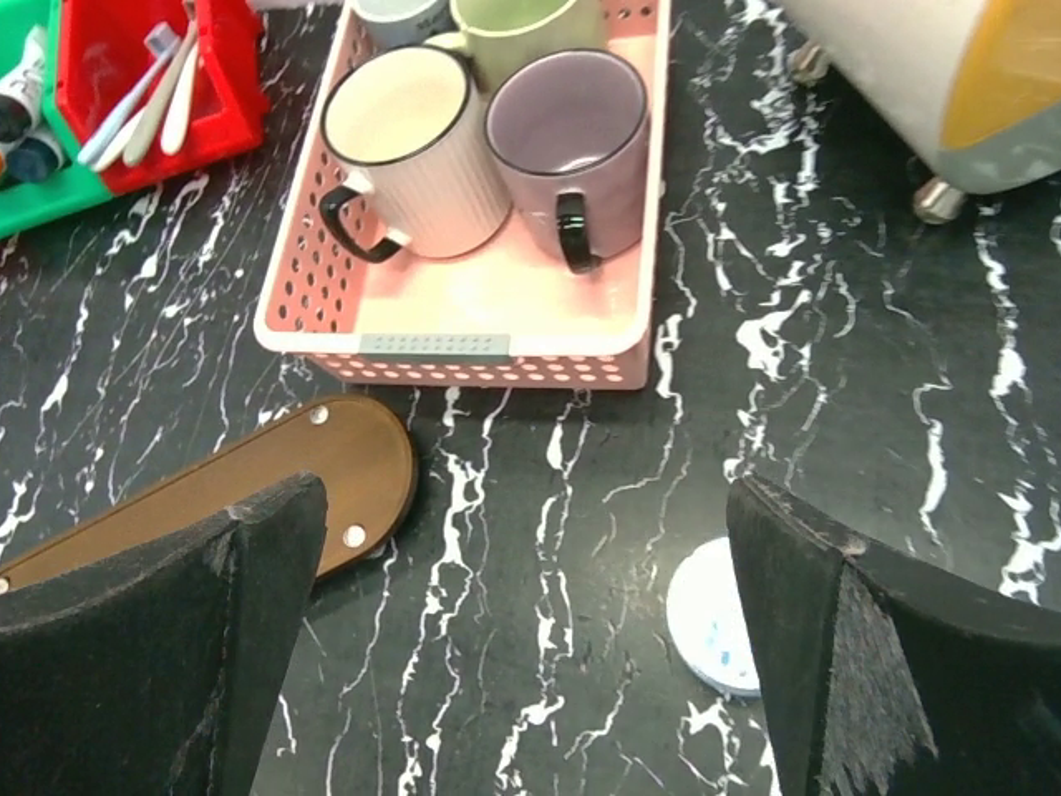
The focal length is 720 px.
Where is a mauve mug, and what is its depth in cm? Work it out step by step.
Location: (566, 120)
Endpoints: (542, 58), (624, 250)
Apparent size = sqrt((624 - 542)^2 + (250 - 58)^2) = 209 px
True size ≈ 11.5 cm
Distance from the camera = focal length * true size / apparent size = 720 * 11.5 / 209 = 39.6 cm
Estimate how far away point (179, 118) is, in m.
0.501
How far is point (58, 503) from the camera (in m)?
0.473
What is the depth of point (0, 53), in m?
0.579
